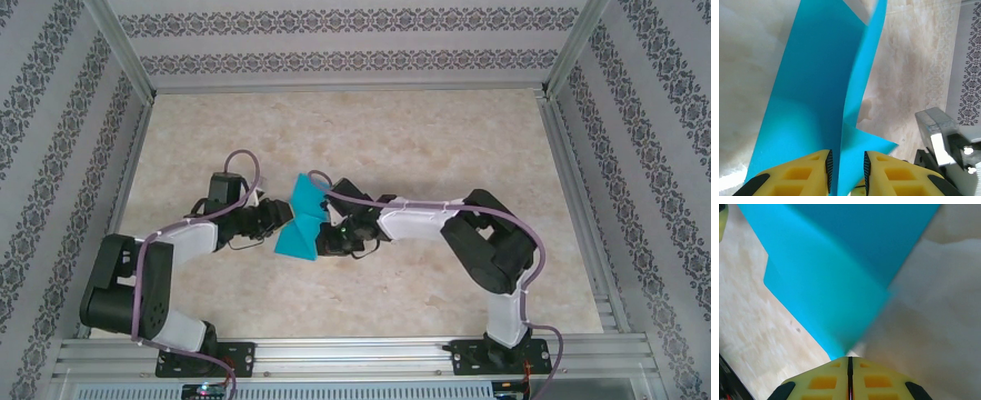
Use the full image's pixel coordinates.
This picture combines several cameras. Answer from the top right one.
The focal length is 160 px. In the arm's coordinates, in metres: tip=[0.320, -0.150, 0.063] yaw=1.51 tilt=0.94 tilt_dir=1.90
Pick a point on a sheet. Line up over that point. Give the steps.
Sheet: at (817, 81)
Where the gripper would land: (798, 137)
Offset right in the picture ≈ 0.019 m
Offset up in the picture ≈ 0.043 m
Picture right, in the arm's axes = (cos(yaw), sin(yaw)) = (cos(1.51), sin(1.51)) = (0.061, 0.998)
Picture up, in the arm's axes = (-sin(yaw), cos(yaw)) = (-0.998, 0.061)
Move = offset right × picture right + offset up × picture up = 0.019 × (0.061, 0.998) + 0.043 × (-0.998, 0.061) = (-0.042, 0.022) m
Target = tip + move = (0.320, -0.150) + (-0.042, 0.022) = (0.278, -0.128) m
Distance to move = √((-0.042)² + 0.022²) = 0.047 m
Lined up before the move (within 0.02 m)? 0.047 ≥ 0.02, so no
